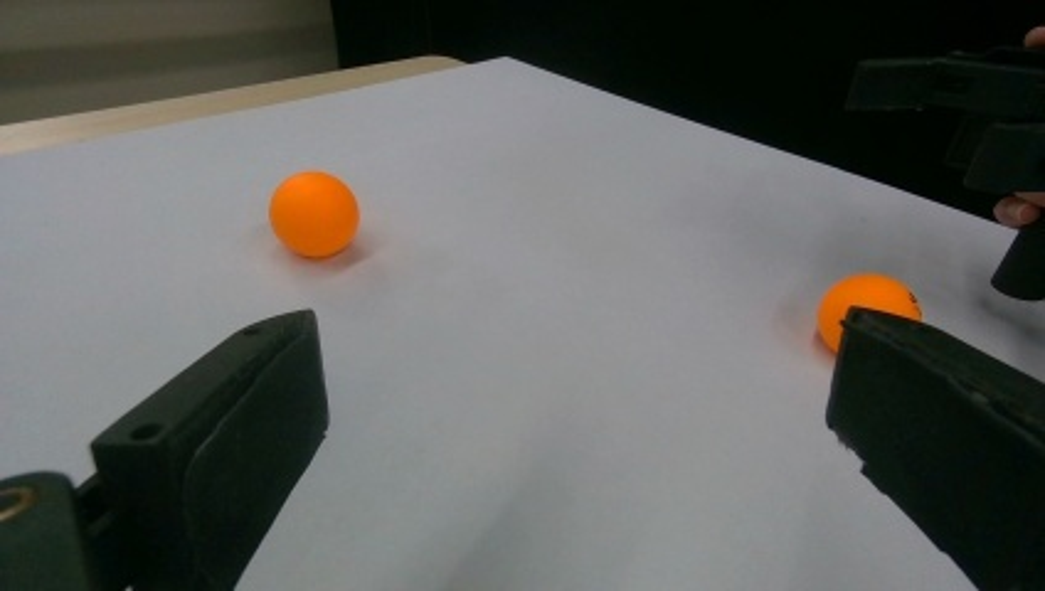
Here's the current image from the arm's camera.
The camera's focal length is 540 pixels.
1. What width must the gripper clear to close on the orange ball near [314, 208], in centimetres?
3.9 cm
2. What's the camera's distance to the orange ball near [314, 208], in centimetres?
23.9 cm
